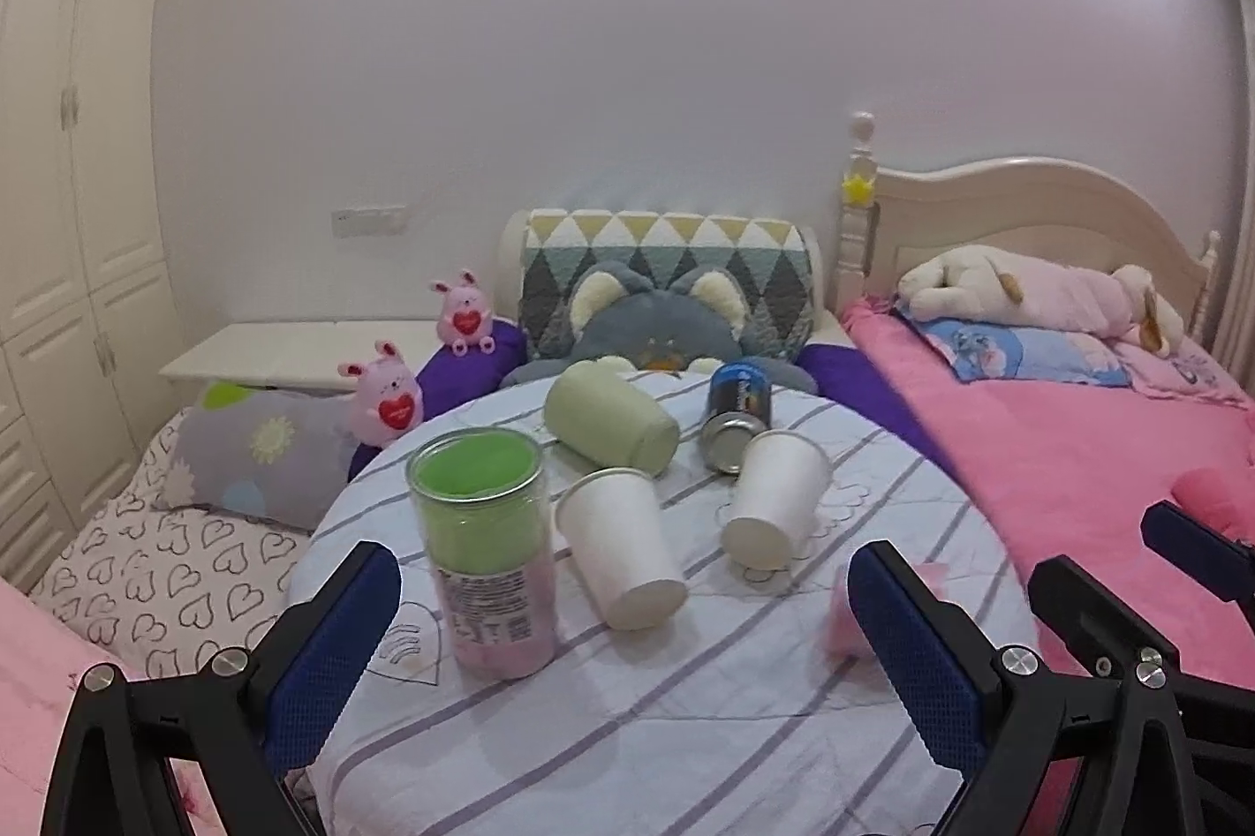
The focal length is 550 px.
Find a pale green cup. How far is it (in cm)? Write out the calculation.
Pixel: (611, 418)
Edges: (554, 382), (668, 464)
Apparent span = √((668 − 554)² + (464 − 382)²) = 140 px
Real span ≈ 12.0 cm
Distance = focal length × real span ÷ apparent span = 550 × 12.0 ÷ 140 = 47.1 cm
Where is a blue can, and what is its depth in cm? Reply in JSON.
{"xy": [739, 410], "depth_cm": 44.6}
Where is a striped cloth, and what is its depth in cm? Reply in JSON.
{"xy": [633, 736], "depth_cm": 24.5}
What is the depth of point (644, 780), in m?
0.220
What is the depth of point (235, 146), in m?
1.251
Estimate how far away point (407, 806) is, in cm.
19.4
